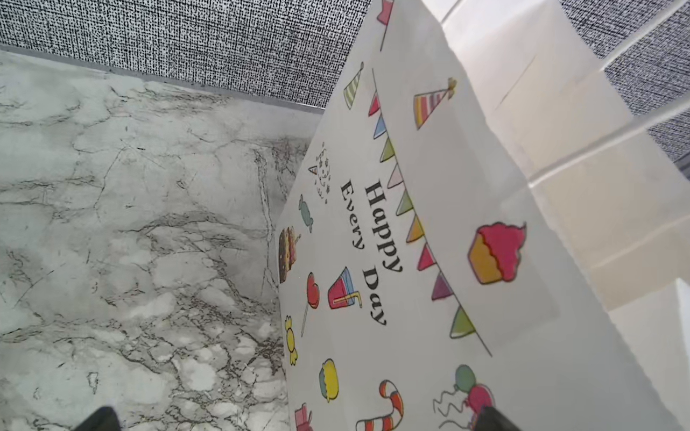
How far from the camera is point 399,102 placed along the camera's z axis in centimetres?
18.4

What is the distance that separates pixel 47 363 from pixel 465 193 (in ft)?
1.054

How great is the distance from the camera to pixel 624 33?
0.552 meters

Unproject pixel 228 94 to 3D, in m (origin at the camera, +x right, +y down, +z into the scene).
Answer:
(-0.160, -0.154, 0.476)

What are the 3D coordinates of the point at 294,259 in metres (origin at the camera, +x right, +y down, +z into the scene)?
(-0.045, 0.037, 0.311)

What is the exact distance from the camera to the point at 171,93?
43.7 centimetres

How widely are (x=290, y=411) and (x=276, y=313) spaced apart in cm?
8.2

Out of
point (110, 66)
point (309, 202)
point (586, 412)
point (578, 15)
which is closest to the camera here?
point (586, 412)

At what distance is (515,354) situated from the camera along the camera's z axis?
12.6 centimetres

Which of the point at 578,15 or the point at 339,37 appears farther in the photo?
the point at 578,15

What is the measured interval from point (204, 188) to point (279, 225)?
3.83 inches

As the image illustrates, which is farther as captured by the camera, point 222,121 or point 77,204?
point 222,121

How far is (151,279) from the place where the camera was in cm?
31.4

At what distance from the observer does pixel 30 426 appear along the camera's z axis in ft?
0.753

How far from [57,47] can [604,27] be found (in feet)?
2.354

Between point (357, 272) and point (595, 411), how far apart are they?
126 mm

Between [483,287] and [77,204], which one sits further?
[77,204]

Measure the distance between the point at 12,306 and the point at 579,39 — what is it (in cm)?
44.2

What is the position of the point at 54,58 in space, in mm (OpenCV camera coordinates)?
(-368, -186, 411)

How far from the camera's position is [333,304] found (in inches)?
9.49

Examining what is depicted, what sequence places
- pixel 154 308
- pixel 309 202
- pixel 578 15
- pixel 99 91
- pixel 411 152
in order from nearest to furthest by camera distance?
pixel 411 152 → pixel 309 202 → pixel 154 308 → pixel 99 91 → pixel 578 15

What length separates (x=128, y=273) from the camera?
1.015 ft

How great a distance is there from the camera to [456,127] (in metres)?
0.151
